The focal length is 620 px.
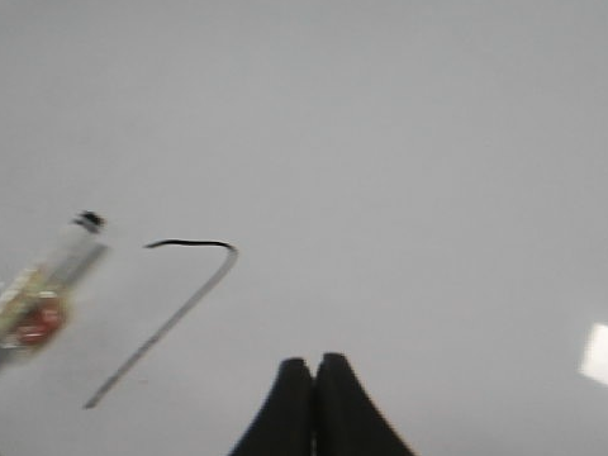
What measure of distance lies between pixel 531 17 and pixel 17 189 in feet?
1.238

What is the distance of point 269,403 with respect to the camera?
0.092 meters

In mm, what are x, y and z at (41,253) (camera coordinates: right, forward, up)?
(-174, 416, -17)

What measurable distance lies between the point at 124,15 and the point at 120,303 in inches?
12.27

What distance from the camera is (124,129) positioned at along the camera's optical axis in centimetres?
46.0

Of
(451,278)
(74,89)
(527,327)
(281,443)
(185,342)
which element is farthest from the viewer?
(74,89)

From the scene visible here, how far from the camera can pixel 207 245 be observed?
359 millimetres

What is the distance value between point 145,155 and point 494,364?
11.07 inches

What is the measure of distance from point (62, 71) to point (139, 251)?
0.829 ft

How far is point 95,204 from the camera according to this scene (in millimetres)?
424

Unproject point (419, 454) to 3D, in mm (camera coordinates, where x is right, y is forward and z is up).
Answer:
(46, 245, -90)

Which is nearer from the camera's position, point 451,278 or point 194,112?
point 451,278

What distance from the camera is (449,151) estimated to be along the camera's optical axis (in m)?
0.325

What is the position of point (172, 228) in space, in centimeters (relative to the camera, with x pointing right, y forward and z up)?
(-8.0, 37.9, 0.0)

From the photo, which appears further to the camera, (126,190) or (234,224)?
(126,190)

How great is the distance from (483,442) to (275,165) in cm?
20.0

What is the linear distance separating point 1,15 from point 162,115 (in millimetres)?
351

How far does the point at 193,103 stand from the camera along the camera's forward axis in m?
0.444

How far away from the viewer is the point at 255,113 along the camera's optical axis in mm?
409

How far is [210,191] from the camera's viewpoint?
384mm

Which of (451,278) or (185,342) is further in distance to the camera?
(185,342)

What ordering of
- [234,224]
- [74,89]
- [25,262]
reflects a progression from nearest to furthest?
[234,224] → [25,262] → [74,89]

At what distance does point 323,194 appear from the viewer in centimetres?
34.4
